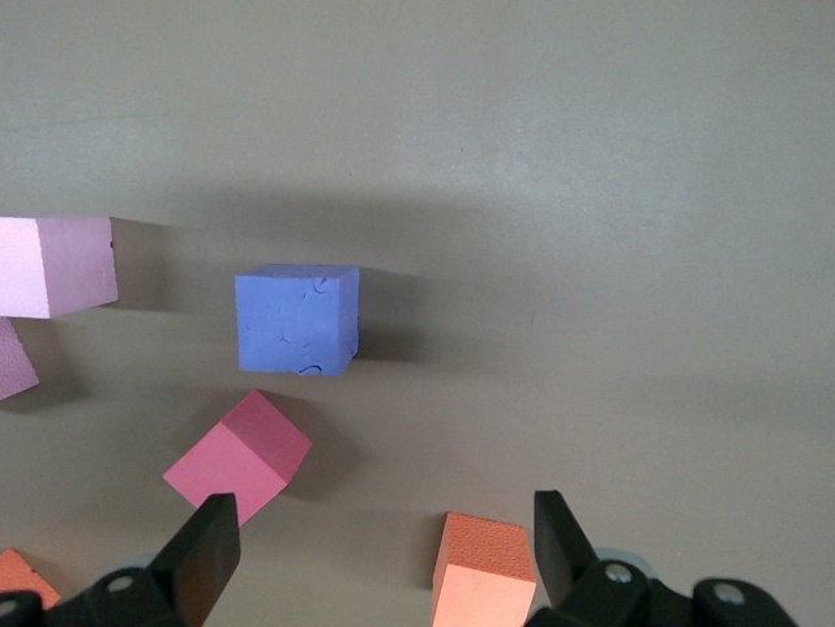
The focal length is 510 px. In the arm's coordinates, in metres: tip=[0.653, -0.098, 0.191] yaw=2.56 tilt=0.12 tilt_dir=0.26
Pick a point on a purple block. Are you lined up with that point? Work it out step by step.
Purple block: pixel (18, 378)
Where the gripper would land: (425, 342)
Offset right in the image ≈ -0.296 m
Offset up in the image ≈ -0.023 m
Image right, in the arm's axes = (cos(yaw), sin(yaw)) = (cos(2.56), sin(2.56)) = (-0.836, 0.549)
Image up, in the arm's axes = (-sin(yaw), cos(yaw)) = (-0.549, -0.836)
Move = offset right × image right + offset up × image up = -0.296 × (-0.836, 0.549) + (-0.023) × (-0.549, -0.836) = (0.260, -0.143) m
Goal = tip + move = (0.653, -0.098) + (0.260, -0.143) = (0.913, -0.241) m
Length of the move = √(0.260² + (-0.143)²) = 0.297 m
Lined up (within 0.02 m)? 0.297 ≥ 0.02, so no
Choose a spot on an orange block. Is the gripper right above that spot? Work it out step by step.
Orange block: pixel (485, 580)
Where the gripper would land: (425, 342)
Offset right in the image ≈ 0.042 m
Offset up in the image ≈ -0.145 m
Image right, in the arm's axes = (cos(yaw), sin(yaw)) = (cos(2.56), sin(2.56)) = (-0.836, 0.549)
Image up, in the arm's axes = (-sin(yaw), cos(yaw)) = (-0.549, -0.836)
Move = offset right × image right + offset up × image up = 0.042 × (-0.836, 0.549) + (-0.145) × (-0.549, -0.836) = (0.044, 0.144) m
Goal = tip + move = (0.653, -0.098) + (0.044, 0.144) = (0.697, 0.046) m
Length of the move = √(0.044² + 0.144²) = 0.151 m
Lined up (within 0.02 m)? 0.151 ≥ 0.02, so no
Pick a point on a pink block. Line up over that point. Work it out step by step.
Pink block: pixel (253, 451)
Where the gripper would land: (425, 342)
Offset right in the image ≈ -0.105 m
Offset up in the image ≈ -0.056 m
Image right, in the arm's axes = (cos(yaw), sin(yaw)) = (cos(2.56), sin(2.56)) = (-0.836, 0.549)
Image up, in the arm's axes = (-sin(yaw), cos(yaw)) = (-0.549, -0.836)
Move = offset right × image right + offset up × image up = -0.105 × (-0.836, 0.549) + (-0.056) × (-0.549, -0.836) = (0.119, -0.011) m
Goal = tip + move = (0.653, -0.098) + (0.119, -0.011) = (0.772, -0.109) m
Length of the move = √(0.119² + (-0.011)²) = 0.120 m
Already lined up (within 0.02 m)? 0.120 ≥ 0.02, so no
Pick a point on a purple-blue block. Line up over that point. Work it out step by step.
Purple-blue block: pixel (296, 310)
Where the gripper would land: (425, 342)
Offset right in the image ≈ -0.070 m
Offset up in the image ≈ 0.035 m
Image right, in the arm's axes = (cos(yaw), sin(yaw)) = (cos(2.56), sin(2.56)) = (-0.836, 0.549)
Image up, in the arm's axes = (-sin(yaw), cos(yaw)) = (-0.549, -0.836)
Move = offset right × image right + offset up × image up = -0.070 × (-0.836, 0.549) + 0.035 × (-0.549, -0.836) = (0.039, -0.068) m
Goal = tip + move = (0.653, -0.098) + (0.039, -0.068) = (0.692, -0.166) m
Length of the move = √(0.039² + (-0.068)²) = 0.078 m
Already lined up (within 0.02 m)? 0.078 ≥ 0.02, so no
